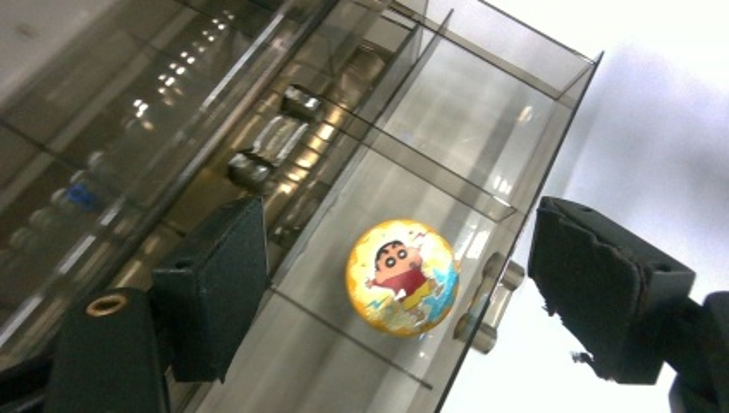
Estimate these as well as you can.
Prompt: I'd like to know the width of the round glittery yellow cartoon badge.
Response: I'd estimate 4.2 centimetres.

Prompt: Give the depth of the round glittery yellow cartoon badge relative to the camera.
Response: Maybe 14.1 centimetres.

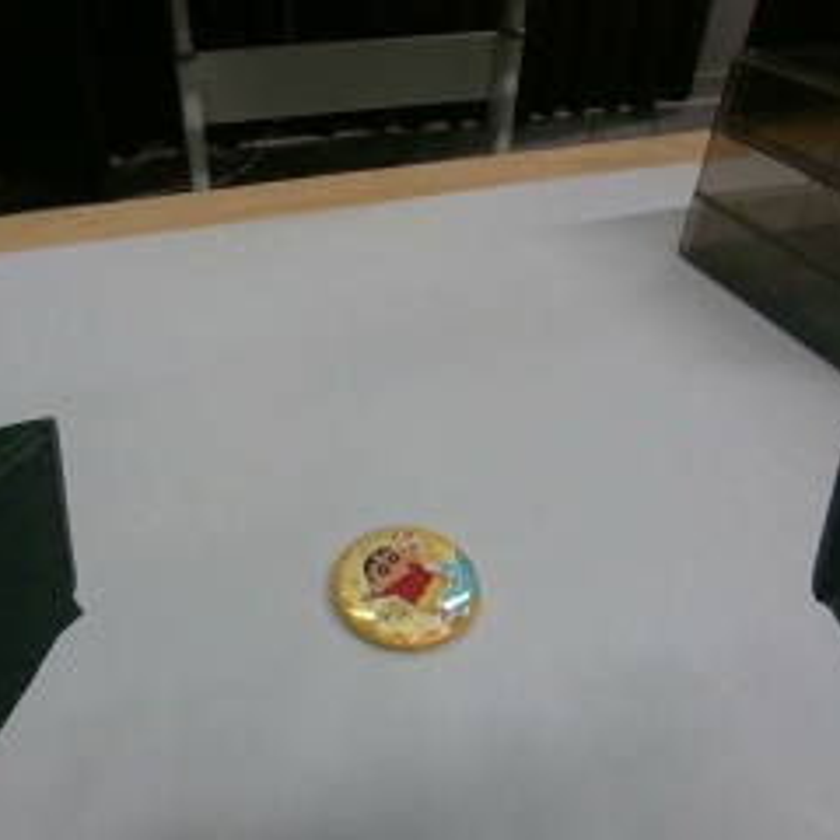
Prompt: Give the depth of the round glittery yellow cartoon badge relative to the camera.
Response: Maybe 22.7 centimetres.

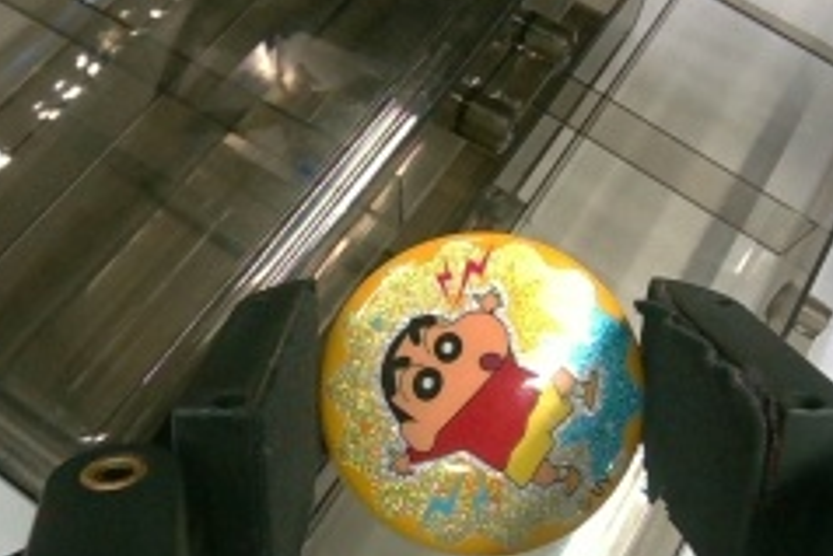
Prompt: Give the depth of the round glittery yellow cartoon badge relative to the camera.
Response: Maybe 8.7 centimetres.

